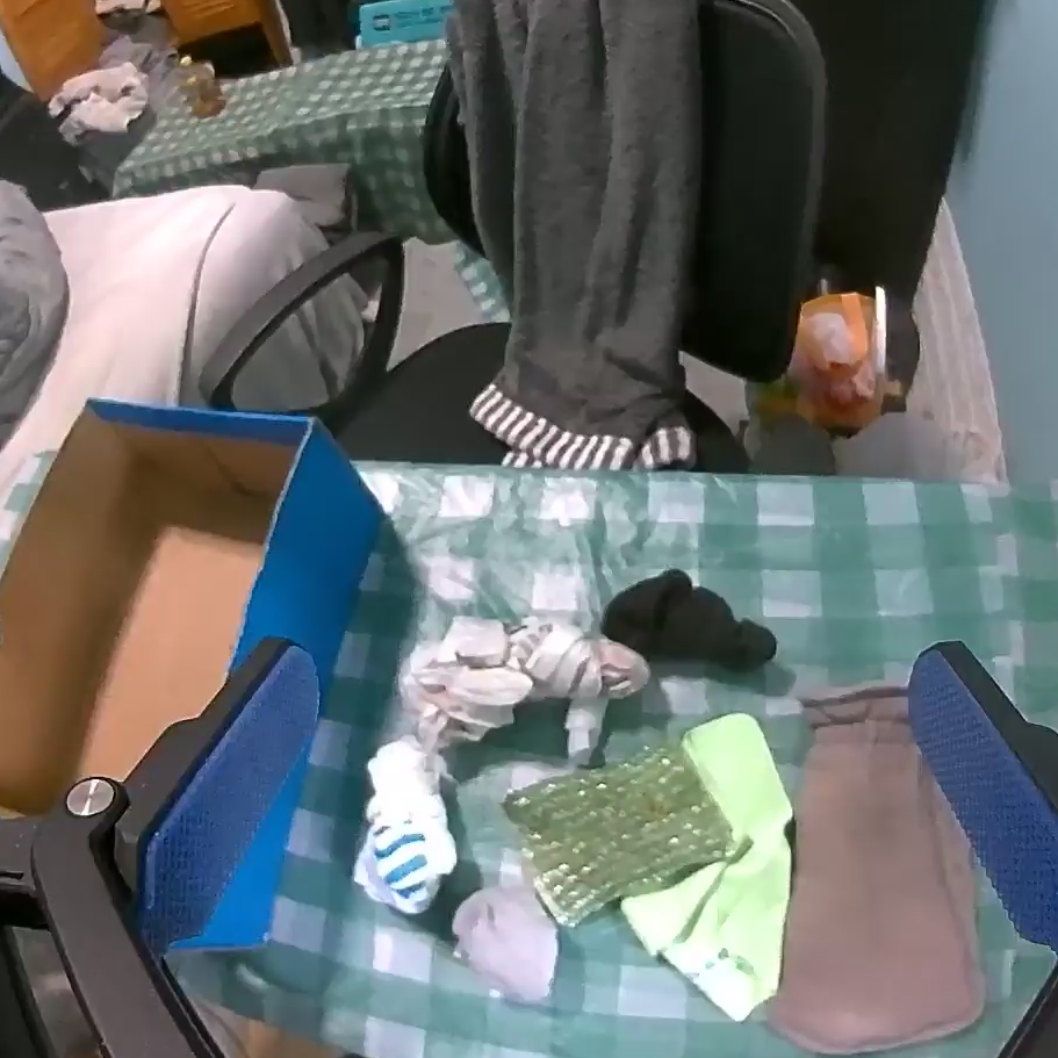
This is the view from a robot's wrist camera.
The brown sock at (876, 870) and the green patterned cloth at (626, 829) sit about 13.2cm from each other.
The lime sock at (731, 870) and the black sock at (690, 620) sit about 14.0cm from each other.
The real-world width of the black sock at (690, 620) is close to 4.9cm.
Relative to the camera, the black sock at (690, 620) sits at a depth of 38.4cm.
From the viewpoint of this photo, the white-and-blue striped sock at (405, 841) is 31.5cm away.
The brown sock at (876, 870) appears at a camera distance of 29.1cm.
